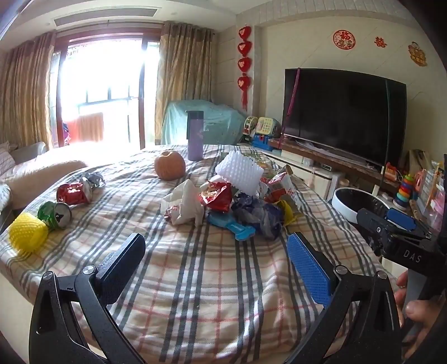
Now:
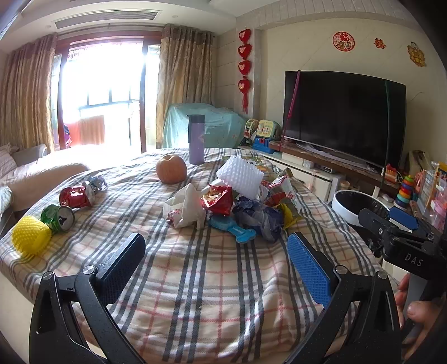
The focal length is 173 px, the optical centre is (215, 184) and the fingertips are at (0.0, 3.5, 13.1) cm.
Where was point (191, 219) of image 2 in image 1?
[189, 215]
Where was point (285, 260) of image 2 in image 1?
[285, 258]
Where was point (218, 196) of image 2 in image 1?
[217, 192]
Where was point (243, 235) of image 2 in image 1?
[242, 232]
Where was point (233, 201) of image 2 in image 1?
[232, 198]
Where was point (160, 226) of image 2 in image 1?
[158, 222]
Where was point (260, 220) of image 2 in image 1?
[260, 217]
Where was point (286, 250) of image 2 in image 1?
[286, 248]
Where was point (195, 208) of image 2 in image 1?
[193, 204]
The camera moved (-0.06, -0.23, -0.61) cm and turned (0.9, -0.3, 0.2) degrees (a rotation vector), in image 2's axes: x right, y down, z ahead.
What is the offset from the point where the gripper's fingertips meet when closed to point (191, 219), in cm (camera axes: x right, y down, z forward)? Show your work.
Match in image 1: (189, 215)
Lens distortion: small
Without the rotation = (189, 215) rotated by (-0.9, 0.3, -0.2) degrees = (190, 218)
Disparity in x = 190 - 191 = -1 px, too small to triangulate
Depth ≈ 30.3 cm
Right of the camera = (x - centre x) × depth / focal length = (191 - 215) × 30.3 / 173 = -4.2 cm
Down from the camera = (y - centre y) × depth / focal length = (219 - 184) × 30.3 / 173 = 6.1 cm
Offset = (right, down, depth) - fingertips = (-4.2, 6.1, 30.3) - (0.0, 3.5, 13.1) = (-4.2, 2.6, 17.2) cm
Would closing now pinch that exact spot? no
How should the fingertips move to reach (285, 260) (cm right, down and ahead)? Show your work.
Match in image 1: (285, 258)
Lens distortion: too large to triangulate
Depth ≈ 22.6 cm
Right of the camera ≈ 10.7 cm
Down from the camera ≈ 11.5 cm
Offset = (right, down, depth) - fingertips = (10.7, 11.5, 22.6) - (0.0, 3.5, 13.1) = (10.7, 8.0, 9.5) cm
Would closing now pinch that exact spot? no
